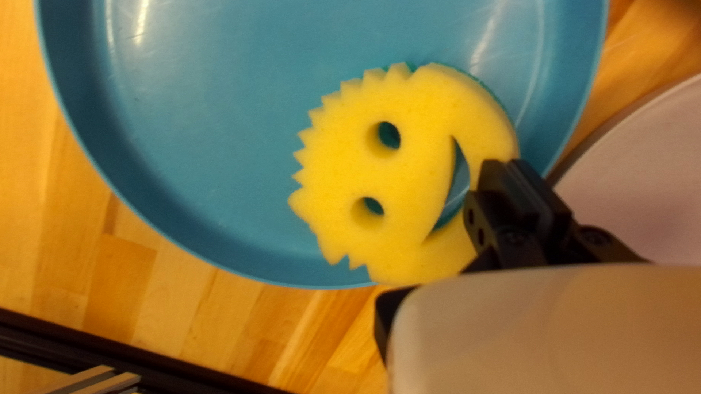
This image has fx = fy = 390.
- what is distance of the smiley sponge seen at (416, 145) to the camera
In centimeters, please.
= 16.5
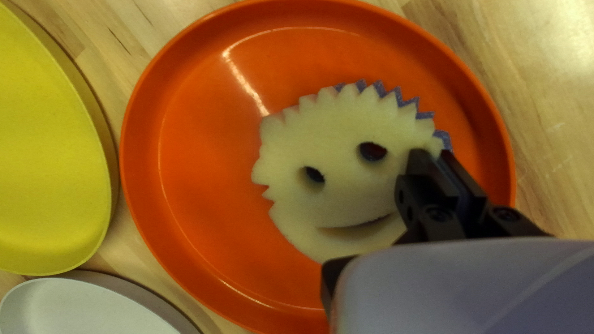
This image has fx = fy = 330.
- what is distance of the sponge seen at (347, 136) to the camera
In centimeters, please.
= 15.4
